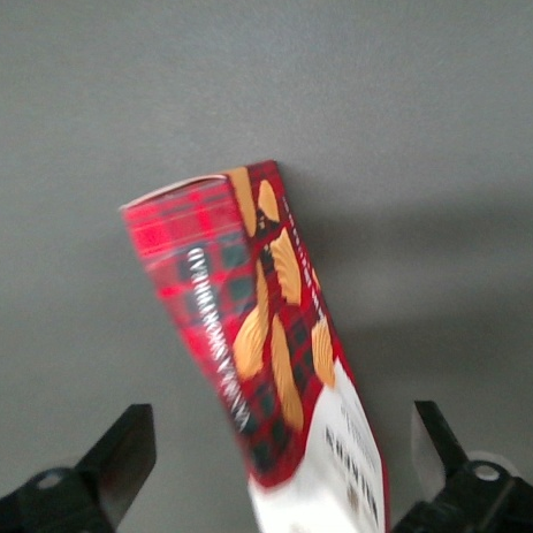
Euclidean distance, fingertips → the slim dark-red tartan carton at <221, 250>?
The gap is 6 centimeters.
